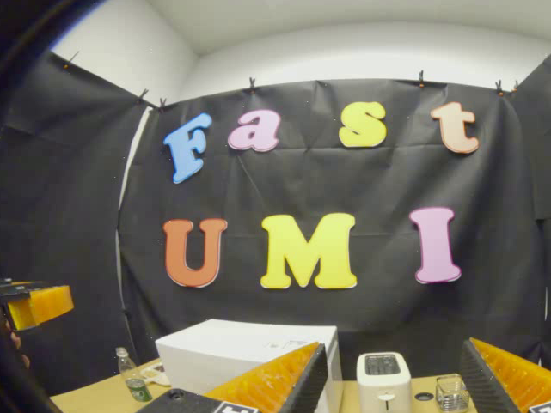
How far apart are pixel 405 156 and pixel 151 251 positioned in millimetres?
1215

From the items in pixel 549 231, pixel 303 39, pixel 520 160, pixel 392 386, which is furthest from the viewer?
pixel 303 39

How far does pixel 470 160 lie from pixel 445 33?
4.474 ft

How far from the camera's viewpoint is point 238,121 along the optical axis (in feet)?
4.183

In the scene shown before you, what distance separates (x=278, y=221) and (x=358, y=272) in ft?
1.258

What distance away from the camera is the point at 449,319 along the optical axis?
2.606 feet

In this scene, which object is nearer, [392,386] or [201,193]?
[392,386]

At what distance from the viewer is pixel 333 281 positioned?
97.0 cm

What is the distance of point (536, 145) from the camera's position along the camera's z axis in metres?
0.742

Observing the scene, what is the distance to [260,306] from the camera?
1.017 meters

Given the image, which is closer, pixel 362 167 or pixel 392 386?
pixel 392 386

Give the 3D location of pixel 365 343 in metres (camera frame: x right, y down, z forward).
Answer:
(0.298, 0.577, 0.862)

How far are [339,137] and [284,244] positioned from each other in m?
0.552

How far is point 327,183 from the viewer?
3.555 feet

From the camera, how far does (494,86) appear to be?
1.017 meters

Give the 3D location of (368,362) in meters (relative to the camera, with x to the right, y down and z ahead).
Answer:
(0.216, 0.479, 0.603)

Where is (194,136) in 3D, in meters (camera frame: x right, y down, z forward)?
(-0.427, -0.391, 1.311)

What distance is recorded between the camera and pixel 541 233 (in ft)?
2.346

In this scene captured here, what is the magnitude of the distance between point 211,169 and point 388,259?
2.881ft

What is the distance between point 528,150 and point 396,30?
136.6cm

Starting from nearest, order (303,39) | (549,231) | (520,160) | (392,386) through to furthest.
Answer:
(392,386)
(549,231)
(520,160)
(303,39)

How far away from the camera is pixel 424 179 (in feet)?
3.181

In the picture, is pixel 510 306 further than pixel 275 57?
No
